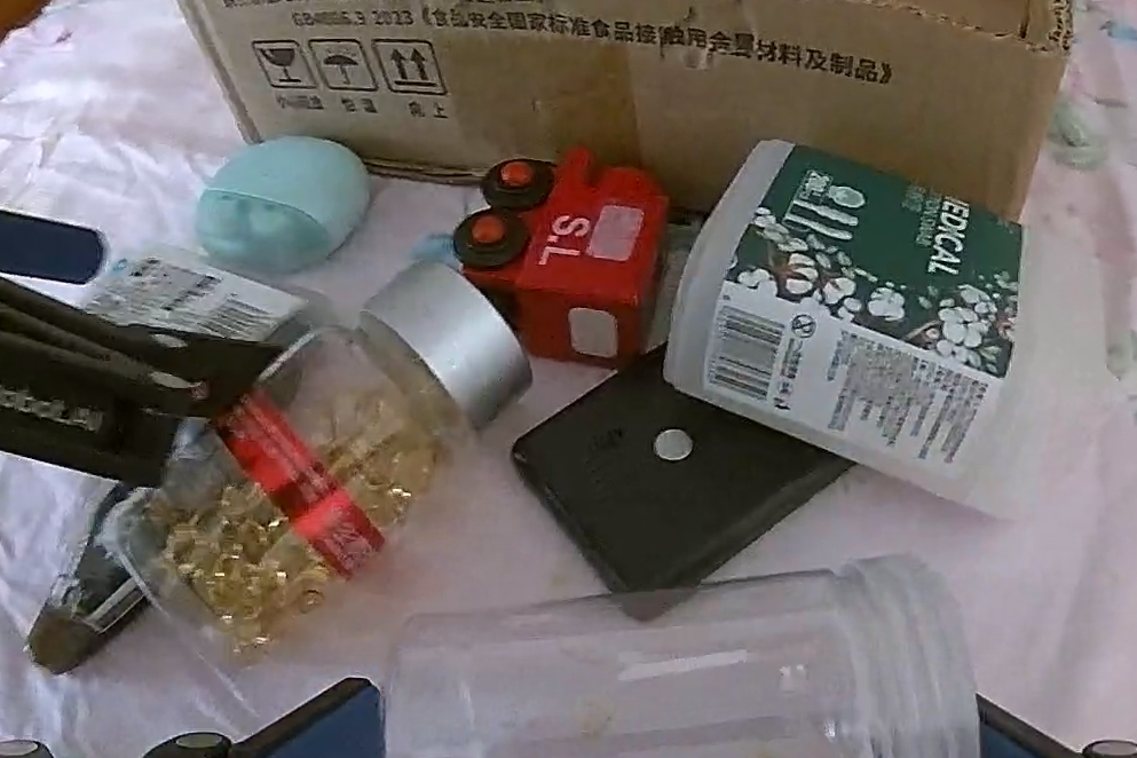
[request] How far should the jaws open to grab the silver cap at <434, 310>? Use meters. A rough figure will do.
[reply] 0.02 m
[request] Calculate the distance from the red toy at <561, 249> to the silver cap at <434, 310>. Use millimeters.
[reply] 37 mm
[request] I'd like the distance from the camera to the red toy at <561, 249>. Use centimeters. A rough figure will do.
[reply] 19 cm
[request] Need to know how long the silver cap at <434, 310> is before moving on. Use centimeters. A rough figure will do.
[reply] 4 cm
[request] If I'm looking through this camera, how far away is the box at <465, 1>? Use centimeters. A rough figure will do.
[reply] 18 cm
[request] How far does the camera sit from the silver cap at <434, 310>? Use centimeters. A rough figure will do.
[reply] 17 cm
